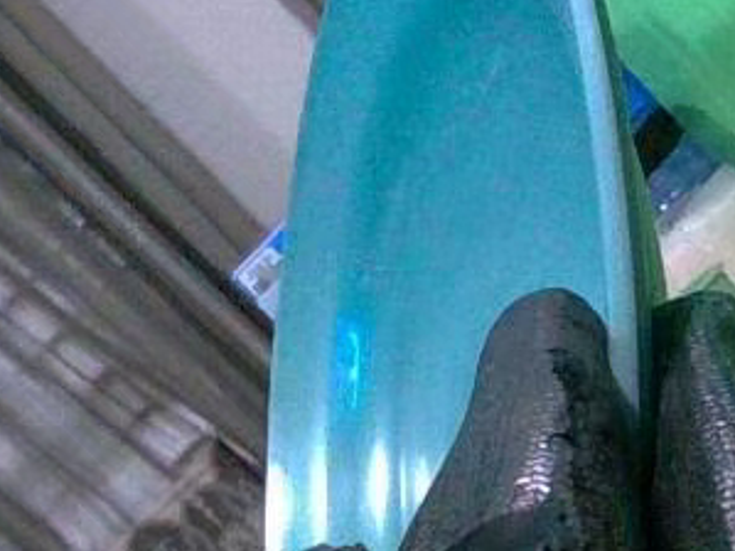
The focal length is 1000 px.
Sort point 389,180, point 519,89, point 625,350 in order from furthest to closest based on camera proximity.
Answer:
point 389,180
point 519,89
point 625,350

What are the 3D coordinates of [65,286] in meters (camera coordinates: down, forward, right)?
(0.011, 1.265, -0.353)

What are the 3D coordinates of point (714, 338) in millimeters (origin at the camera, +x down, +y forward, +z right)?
(5, 78, 28)

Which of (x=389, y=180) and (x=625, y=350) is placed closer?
(x=625, y=350)

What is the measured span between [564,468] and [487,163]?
0.415 ft

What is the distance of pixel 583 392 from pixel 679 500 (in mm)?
10

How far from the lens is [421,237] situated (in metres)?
0.22

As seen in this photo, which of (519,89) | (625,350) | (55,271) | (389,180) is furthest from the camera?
(55,271)

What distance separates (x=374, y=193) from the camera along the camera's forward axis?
245 mm

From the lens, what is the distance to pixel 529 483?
0.07 m

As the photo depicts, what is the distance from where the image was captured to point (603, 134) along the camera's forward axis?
8.9 centimetres

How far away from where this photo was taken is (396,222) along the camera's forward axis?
0.776 ft

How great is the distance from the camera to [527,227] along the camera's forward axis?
0.17m

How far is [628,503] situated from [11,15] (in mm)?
1332

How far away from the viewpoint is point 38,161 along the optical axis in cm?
126.9

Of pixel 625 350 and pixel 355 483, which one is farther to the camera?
pixel 355 483

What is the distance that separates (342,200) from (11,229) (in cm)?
109.2

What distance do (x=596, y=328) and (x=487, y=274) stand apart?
108 mm

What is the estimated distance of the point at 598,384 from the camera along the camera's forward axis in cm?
7.5

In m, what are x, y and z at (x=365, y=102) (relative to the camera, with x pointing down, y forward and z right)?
(-0.042, 0.242, 0.000)

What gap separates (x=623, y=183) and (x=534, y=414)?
0.03 metres

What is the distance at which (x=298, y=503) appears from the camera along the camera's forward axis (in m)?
0.27
